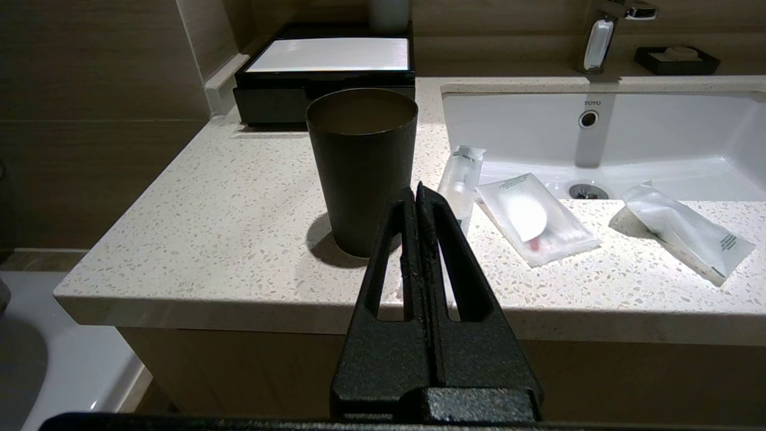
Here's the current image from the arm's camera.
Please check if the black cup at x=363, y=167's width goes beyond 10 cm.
No.
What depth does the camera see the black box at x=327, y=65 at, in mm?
In camera coordinates, the black box at x=327, y=65 has a depth of 495 mm.
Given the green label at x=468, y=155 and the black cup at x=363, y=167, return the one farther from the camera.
Of the green label at x=468, y=155 and the black cup at x=363, y=167, the one with the larger depth is the green label.
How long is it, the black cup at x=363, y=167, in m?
The estimated length of the black cup at x=363, y=167 is 0.13 m.
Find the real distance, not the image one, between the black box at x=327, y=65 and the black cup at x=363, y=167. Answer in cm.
A straight line from the black box at x=327, y=65 to the black cup at x=363, y=167 would be 29 cm long.
